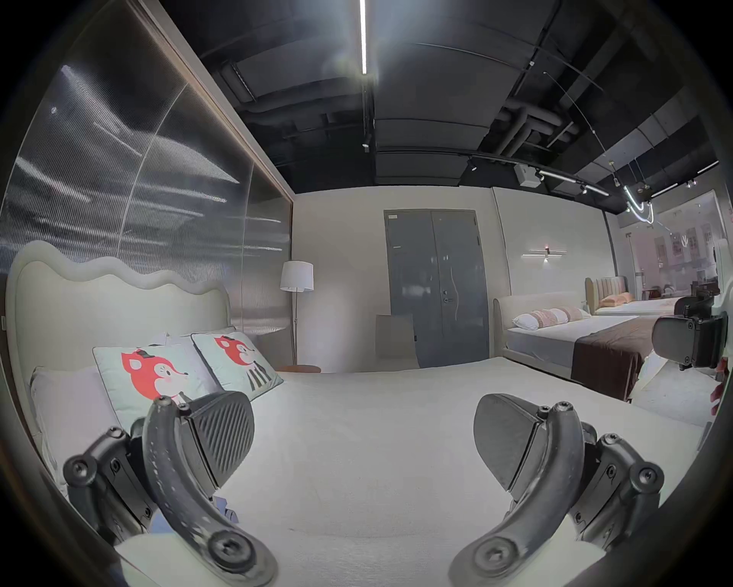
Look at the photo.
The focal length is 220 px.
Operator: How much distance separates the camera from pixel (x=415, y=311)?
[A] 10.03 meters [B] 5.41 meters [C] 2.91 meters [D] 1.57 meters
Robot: C
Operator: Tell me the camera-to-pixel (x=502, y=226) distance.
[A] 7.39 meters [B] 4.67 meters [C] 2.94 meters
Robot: C
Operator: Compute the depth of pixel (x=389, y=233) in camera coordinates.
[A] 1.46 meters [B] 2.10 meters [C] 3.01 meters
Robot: C
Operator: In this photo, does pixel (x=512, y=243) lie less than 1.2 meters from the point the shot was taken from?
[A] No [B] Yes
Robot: A
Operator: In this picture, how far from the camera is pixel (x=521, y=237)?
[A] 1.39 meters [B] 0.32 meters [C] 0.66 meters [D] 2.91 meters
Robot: D
